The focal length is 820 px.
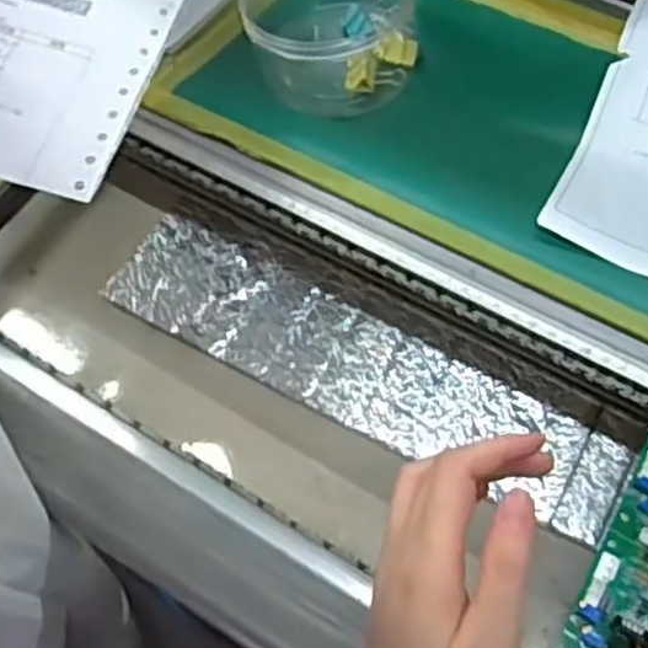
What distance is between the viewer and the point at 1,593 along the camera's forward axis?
409mm

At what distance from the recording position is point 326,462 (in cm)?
51.3

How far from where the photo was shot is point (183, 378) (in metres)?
0.54

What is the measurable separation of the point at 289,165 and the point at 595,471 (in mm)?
248

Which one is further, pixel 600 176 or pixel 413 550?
pixel 600 176

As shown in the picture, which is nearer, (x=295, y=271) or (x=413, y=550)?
(x=413, y=550)

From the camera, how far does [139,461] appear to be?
1.354 feet

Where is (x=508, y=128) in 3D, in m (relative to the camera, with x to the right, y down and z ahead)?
(0.107, -0.114, 0.454)

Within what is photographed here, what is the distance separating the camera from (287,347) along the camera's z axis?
0.54 meters

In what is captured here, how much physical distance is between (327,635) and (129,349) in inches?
10.10

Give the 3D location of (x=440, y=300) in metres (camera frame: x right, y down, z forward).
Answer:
(0.063, -0.013, 0.428)

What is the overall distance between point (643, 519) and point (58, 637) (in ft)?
0.98

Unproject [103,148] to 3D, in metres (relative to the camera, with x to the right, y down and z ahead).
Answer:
(-0.095, -0.080, 0.382)

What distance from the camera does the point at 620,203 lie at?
0.41m

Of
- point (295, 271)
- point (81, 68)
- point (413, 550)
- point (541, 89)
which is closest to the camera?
point (413, 550)

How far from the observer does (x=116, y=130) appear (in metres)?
0.39

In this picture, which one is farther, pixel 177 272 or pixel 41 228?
pixel 41 228

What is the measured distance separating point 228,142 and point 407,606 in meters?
0.28

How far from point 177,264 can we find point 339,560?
0.876 ft

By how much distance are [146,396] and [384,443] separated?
0.15 metres

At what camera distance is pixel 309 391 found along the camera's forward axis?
52.5 centimetres

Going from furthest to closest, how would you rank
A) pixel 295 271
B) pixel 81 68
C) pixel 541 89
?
pixel 295 271, pixel 541 89, pixel 81 68

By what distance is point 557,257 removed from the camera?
40.7 centimetres
